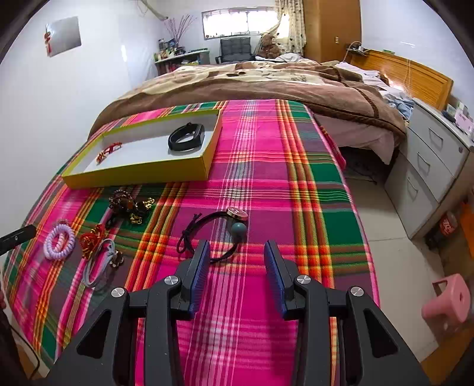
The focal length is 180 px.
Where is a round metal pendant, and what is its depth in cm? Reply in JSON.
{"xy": [234, 212], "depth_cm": 16.0}
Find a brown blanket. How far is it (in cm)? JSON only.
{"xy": [336, 93], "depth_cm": 63.1}
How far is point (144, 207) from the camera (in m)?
0.176
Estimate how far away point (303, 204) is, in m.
0.173
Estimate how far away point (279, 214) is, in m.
0.168
